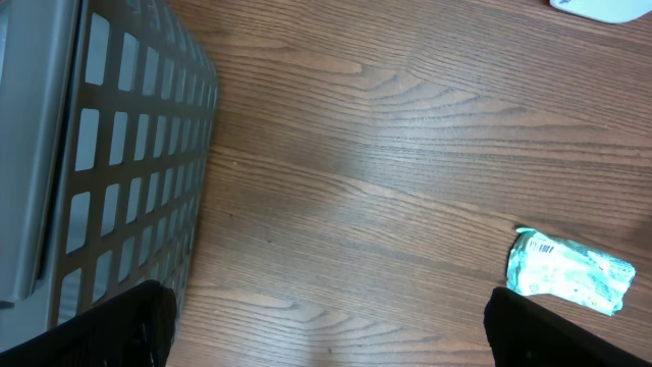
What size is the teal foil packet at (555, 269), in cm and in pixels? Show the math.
Real span ~ 13.2 cm
Endpoints: (510, 256), (626, 291)
Apparent span = sqrt((626 - 510)**2 + (291 - 256)**2) = 121 px
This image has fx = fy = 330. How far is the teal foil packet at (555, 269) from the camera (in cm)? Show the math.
Depth = focal length * real span / apparent span = 330 * 13.2 / 121 = 36.0 cm
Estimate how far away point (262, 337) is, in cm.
40.4
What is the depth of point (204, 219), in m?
0.383
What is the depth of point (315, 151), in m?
0.371
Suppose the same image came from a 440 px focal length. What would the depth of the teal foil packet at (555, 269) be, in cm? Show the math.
Depth = focal length * real span / apparent span = 440 * 13.2 / 121 = 48.0 cm
